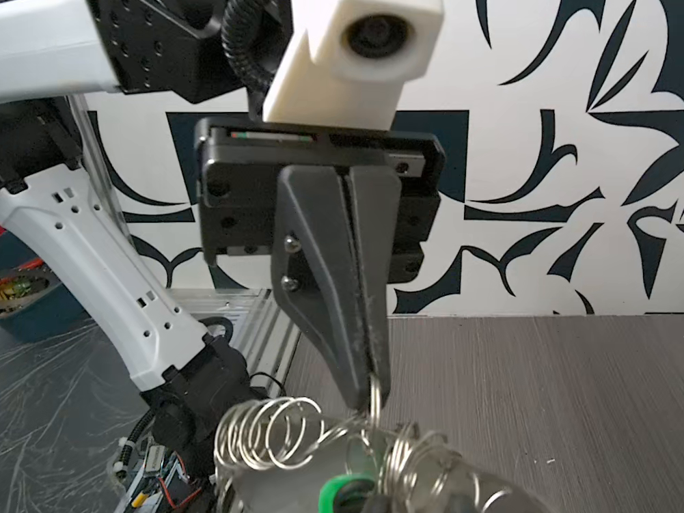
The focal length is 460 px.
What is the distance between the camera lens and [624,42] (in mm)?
542

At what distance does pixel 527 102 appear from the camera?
0.60 metres

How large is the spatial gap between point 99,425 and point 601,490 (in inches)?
23.33

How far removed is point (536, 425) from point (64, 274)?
1.686 feet

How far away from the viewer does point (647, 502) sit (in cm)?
43.1

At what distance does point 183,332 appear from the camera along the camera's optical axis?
48.7 centimetres

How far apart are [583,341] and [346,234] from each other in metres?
0.59

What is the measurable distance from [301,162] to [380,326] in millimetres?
65

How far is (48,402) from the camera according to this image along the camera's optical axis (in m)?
0.67

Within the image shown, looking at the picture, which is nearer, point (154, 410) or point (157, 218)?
point (154, 410)

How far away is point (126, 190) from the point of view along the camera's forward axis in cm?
78.0

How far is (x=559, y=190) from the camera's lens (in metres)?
0.66

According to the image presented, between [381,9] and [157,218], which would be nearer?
[381,9]

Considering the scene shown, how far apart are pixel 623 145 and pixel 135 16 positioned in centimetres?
61.4

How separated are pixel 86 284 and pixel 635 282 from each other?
762 mm

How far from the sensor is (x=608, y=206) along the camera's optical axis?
25.71 inches

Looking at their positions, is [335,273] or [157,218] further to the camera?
[157,218]

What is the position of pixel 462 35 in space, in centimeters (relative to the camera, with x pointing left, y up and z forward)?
(-15.9, 27.0, 57.9)

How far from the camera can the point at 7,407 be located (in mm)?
672

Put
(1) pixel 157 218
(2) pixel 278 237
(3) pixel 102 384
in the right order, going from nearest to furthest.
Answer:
1. (2) pixel 278 237
2. (3) pixel 102 384
3. (1) pixel 157 218

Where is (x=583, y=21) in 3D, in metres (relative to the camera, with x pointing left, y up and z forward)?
(-0.311, 0.283, 0.541)

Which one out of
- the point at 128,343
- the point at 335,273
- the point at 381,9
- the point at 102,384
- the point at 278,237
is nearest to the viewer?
the point at 381,9

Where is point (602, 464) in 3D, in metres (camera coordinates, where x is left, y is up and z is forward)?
(-0.293, -0.220, 0.472)
